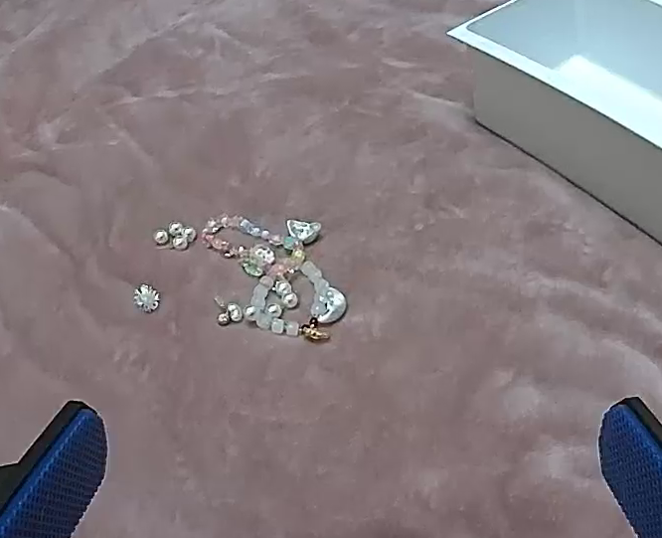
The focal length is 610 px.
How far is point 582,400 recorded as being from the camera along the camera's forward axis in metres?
0.338

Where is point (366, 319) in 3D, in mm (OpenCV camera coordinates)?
(24, 34, 409)

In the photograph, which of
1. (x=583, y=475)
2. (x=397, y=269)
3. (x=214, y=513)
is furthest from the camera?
(x=397, y=269)

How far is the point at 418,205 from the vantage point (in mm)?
466

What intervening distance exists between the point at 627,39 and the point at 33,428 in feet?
1.952

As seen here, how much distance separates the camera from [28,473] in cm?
8.6

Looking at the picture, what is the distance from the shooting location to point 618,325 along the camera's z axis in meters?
0.362

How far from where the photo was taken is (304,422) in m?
0.369

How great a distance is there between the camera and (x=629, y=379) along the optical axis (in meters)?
0.338

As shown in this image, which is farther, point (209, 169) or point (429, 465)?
point (209, 169)

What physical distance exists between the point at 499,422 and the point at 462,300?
0.092m

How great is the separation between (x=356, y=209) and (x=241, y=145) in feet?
0.437

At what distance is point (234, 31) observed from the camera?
0.654 meters

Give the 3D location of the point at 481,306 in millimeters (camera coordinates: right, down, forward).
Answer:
(99, 26, 395)

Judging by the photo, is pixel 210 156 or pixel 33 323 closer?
pixel 33 323

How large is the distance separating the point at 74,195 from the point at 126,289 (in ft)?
0.421

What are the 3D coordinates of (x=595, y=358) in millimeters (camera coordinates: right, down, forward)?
(164, 57, 352)

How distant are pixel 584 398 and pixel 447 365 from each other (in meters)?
0.088

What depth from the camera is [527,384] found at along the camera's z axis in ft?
1.159

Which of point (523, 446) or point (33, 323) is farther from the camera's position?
point (33, 323)

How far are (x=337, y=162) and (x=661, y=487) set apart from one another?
44.2cm

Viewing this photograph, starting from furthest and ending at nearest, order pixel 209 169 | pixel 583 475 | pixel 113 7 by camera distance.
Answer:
1. pixel 113 7
2. pixel 209 169
3. pixel 583 475

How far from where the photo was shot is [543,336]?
37.0cm
